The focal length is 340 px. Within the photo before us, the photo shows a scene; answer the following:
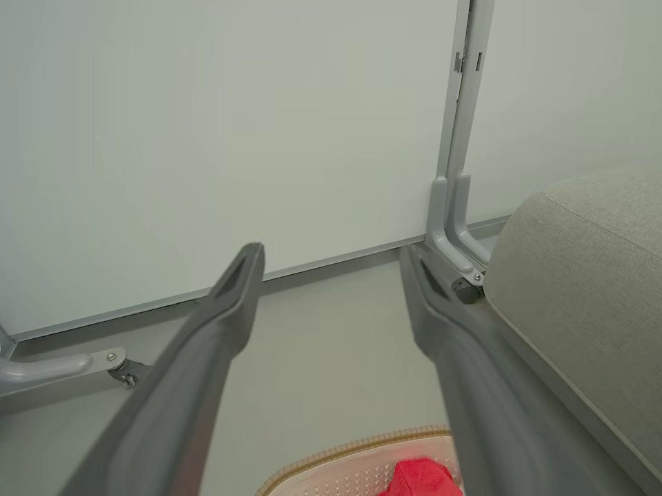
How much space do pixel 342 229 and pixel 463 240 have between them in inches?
12.58

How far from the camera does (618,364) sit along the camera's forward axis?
40.5cm

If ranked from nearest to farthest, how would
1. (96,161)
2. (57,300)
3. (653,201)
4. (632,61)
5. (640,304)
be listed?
(640,304), (653,201), (96,161), (57,300), (632,61)

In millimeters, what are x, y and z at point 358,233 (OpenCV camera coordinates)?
(65, -33, 798)

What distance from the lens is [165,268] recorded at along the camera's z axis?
2.176ft

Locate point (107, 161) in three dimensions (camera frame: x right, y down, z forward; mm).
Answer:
(-364, -141, 526)

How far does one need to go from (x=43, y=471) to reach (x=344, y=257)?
0.670m

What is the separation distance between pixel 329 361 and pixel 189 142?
47.6 centimetres

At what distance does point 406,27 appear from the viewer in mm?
592

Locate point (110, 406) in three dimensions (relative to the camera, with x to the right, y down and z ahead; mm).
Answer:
(-393, 284, 585)

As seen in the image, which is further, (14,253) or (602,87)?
(602,87)

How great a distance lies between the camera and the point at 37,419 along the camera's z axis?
22.20 inches

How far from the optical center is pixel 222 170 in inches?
23.81

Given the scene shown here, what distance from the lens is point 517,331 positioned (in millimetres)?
561

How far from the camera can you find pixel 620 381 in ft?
1.333

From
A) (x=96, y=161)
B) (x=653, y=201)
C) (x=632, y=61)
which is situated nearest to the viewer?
(x=653, y=201)

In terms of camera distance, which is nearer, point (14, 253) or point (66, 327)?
point (14, 253)

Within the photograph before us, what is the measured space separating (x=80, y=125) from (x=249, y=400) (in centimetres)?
52.9

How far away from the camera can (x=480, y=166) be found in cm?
82.7

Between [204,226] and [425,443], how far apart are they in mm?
512

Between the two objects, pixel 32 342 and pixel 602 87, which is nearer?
pixel 32 342

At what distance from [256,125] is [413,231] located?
47.0 cm

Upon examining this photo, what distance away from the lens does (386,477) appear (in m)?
0.418
